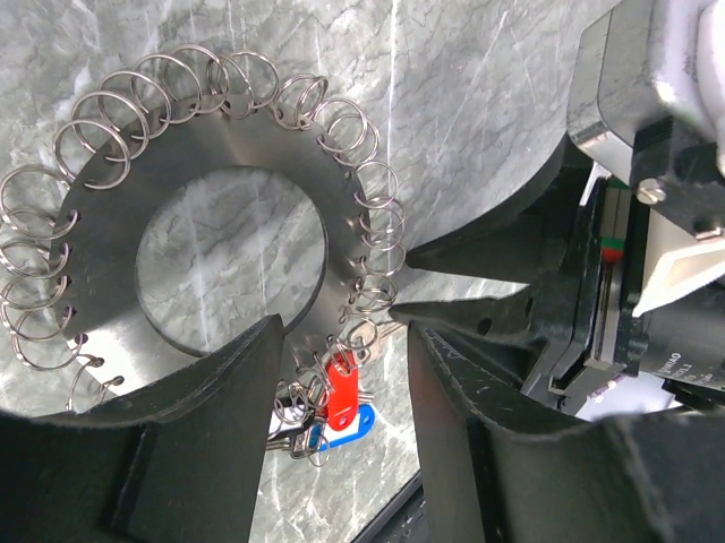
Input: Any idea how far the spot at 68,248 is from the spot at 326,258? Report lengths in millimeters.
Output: Around 109 mm, point to point.
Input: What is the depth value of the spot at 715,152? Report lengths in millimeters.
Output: It's about 90 mm away.
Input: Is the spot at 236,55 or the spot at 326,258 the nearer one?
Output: That's the spot at 236,55.
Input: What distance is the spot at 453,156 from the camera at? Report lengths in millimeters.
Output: Estimated at 256 mm.
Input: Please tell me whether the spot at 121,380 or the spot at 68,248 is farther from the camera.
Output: The spot at 121,380 is more distant.
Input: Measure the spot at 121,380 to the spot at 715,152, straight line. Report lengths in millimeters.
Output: About 202 mm apart.
